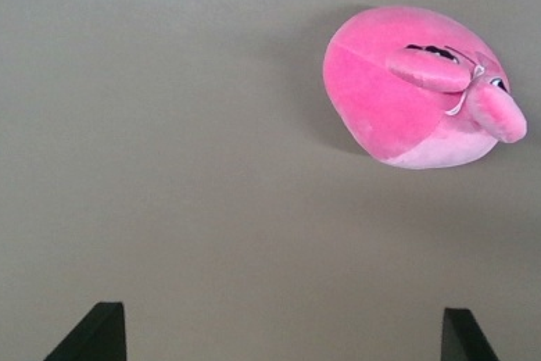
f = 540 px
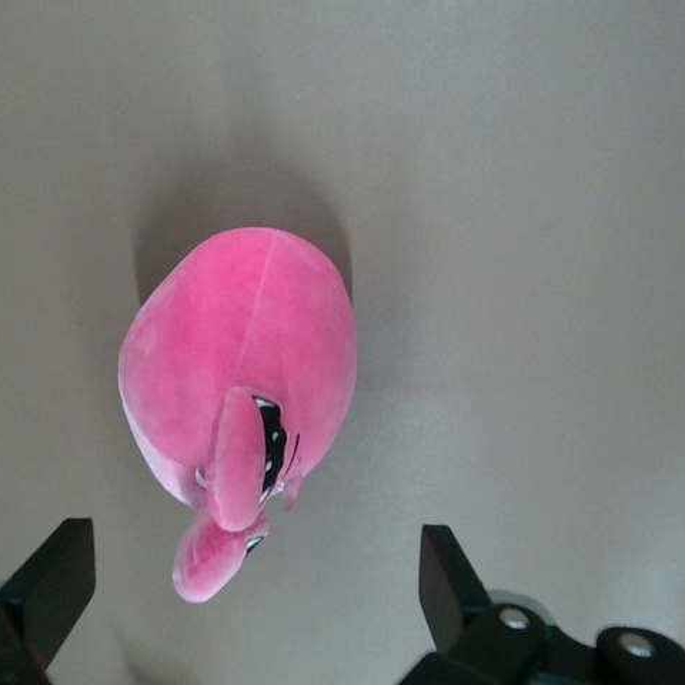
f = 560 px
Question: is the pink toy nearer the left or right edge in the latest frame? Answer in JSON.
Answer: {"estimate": "left"}

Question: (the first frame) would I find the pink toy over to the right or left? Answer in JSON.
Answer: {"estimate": "right"}

